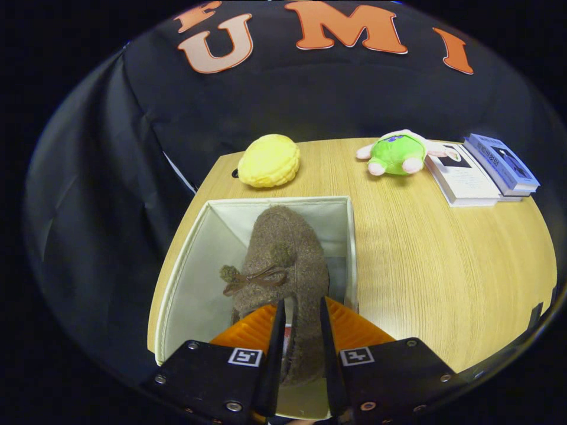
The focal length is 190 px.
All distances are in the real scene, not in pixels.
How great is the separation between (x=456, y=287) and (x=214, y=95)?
37.43 inches

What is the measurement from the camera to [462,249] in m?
0.25

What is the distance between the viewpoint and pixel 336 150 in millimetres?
555

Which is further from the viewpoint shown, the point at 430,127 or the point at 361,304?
the point at 430,127

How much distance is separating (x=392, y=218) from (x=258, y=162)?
32.8cm

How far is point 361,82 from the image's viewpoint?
44.7 centimetres

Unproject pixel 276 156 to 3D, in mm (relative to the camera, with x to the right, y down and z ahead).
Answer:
(-19, -150, 432)

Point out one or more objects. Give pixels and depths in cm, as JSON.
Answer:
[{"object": "green plush toy", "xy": [396, 153], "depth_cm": 34.8}, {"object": "yellow plush toy", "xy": [269, 160], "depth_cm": 43.1}, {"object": "light wooden table", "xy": [451, 265], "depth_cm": 24.4}, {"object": "open cream storage box", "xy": [186, 277], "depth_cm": 20.9}, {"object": "brown shoe", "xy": [283, 260], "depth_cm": 17.4}]

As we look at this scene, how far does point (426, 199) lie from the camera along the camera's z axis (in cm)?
35.5

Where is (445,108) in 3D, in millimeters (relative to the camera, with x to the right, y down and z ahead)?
(555, -443, 402)

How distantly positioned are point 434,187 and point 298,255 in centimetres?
41.8

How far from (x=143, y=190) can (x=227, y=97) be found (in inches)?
21.48

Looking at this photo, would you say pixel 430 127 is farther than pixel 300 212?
Yes

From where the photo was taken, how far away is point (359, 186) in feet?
1.43

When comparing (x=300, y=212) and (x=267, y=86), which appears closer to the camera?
(x=300, y=212)

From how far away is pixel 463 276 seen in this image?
0.22m

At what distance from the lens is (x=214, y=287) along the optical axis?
0.25 metres

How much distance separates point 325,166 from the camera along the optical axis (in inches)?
20.29
